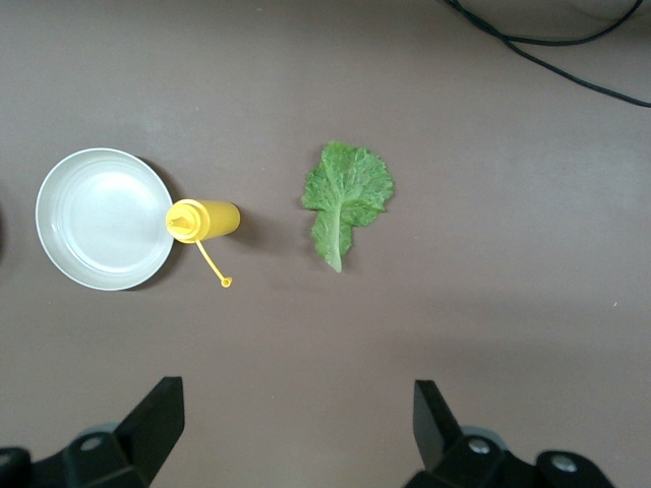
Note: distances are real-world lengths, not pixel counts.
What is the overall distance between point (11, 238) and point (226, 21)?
0.445 meters

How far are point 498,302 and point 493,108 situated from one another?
27.1cm

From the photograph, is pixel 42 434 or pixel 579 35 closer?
pixel 579 35

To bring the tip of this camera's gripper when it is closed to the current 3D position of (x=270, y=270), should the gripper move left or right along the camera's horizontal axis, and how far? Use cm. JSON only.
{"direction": "left", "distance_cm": 7.3}

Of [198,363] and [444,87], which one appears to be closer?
[444,87]

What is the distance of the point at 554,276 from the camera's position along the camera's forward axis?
1.819 feet

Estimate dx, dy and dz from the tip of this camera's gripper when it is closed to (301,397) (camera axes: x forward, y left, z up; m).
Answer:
(0.424, 0.029, -0.167)

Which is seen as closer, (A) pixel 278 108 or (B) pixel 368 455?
(A) pixel 278 108

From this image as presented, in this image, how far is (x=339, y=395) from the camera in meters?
0.585

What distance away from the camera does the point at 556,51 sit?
0.521 metres

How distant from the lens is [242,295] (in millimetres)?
574

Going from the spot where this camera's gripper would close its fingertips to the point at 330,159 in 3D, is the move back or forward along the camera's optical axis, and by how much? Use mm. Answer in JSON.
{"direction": "forward", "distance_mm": 368}

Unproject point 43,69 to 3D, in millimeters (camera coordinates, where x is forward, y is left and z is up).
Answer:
(549, 401, 248)

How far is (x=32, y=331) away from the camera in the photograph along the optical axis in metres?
0.593

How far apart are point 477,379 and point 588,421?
17.7 cm

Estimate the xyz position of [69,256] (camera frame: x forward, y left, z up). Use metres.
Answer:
(0.562, 0.373, -0.016)

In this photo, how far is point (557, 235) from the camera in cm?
54.8

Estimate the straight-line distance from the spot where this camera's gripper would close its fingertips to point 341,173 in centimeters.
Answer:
40.3

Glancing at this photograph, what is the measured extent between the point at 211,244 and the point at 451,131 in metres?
0.373

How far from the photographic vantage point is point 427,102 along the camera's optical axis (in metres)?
0.535

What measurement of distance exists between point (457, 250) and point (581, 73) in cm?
28.7

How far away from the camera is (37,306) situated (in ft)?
1.929

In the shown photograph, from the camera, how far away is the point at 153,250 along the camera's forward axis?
56.2 cm

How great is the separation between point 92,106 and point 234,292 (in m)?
0.332

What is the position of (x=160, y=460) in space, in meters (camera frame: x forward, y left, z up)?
(0.130, 0.056, -0.072)
